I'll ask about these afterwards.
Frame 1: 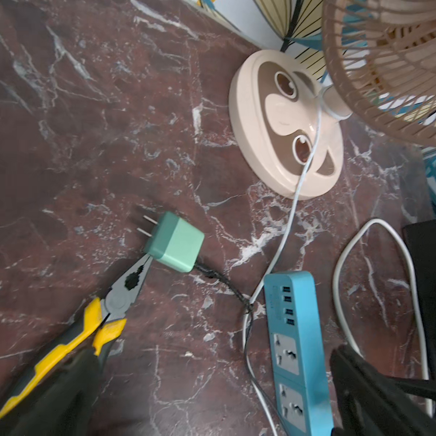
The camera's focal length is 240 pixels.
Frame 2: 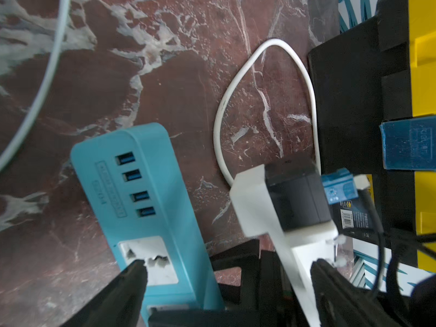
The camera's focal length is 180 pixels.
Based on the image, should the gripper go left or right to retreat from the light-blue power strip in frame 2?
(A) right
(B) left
A
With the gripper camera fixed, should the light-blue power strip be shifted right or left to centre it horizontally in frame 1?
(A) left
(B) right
A
